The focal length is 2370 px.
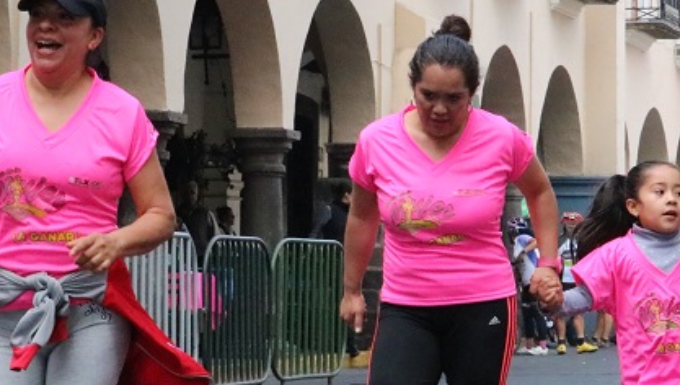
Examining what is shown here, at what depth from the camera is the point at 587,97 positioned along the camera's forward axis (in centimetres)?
3445

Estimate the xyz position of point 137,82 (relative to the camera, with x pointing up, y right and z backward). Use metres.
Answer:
(0.92, -1.69, -19.84)

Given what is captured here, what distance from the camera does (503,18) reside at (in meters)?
29.4

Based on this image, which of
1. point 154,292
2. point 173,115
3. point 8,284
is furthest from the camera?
point 173,115

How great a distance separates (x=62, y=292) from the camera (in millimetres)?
6222

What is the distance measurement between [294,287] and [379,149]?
10.3m

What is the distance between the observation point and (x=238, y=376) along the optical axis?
55.2ft

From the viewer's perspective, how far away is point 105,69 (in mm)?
24680

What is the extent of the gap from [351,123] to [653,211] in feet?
56.9

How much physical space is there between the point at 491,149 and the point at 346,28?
17514 millimetres

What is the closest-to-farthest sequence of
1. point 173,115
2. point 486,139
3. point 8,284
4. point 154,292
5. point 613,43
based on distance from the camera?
point 8,284 → point 486,139 → point 154,292 → point 173,115 → point 613,43

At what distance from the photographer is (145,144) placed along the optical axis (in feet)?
21.1

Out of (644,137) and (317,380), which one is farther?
(644,137)

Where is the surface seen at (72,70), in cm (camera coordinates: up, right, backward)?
(33, -72, -640)

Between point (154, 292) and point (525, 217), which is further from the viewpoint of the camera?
point (525, 217)

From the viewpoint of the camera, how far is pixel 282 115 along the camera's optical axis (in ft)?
74.5

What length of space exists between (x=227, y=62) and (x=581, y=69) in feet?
25.8

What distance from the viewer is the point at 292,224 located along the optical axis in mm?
29914

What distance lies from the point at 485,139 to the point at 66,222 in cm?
172

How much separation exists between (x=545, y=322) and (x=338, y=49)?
4.71 m

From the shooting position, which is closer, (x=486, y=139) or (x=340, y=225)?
(x=486, y=139)

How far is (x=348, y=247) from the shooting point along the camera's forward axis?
7.82m

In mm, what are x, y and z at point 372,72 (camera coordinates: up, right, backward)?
(1271, 346, -25111)
